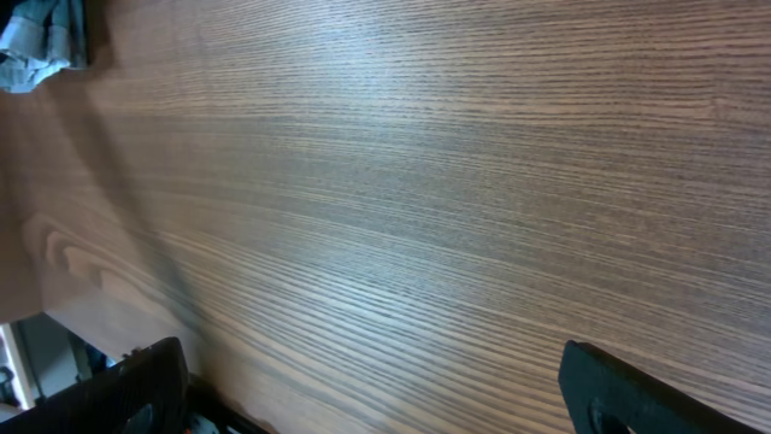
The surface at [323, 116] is 0.0 centimetres above the table.
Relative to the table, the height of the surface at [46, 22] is 4.3 centimetres.
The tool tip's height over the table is 16.1 centimetres.
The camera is 22.9 centimetres above the table.
